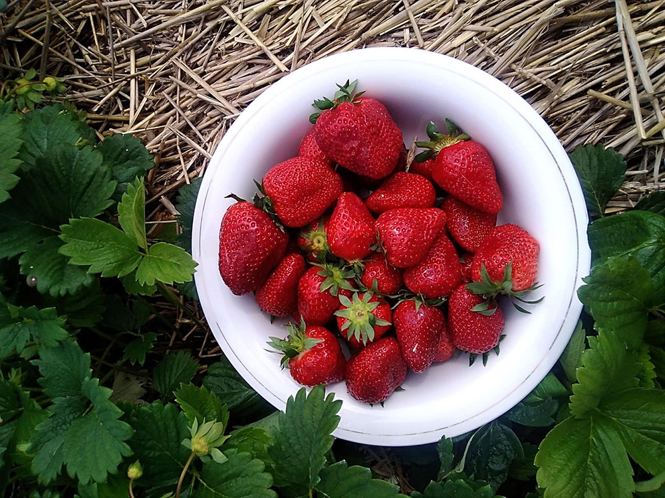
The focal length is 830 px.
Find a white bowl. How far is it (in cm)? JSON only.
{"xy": [525, 207], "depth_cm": 44.2}
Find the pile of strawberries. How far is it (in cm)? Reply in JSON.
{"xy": [376, 249], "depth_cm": 44.7}
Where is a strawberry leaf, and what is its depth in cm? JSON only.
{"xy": [77, 421], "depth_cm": 44.4}
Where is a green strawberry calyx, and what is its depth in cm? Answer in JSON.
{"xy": [499, 290], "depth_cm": 43.3}
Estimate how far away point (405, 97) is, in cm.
45.0
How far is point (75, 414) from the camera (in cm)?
45.0
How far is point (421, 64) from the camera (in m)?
0.435
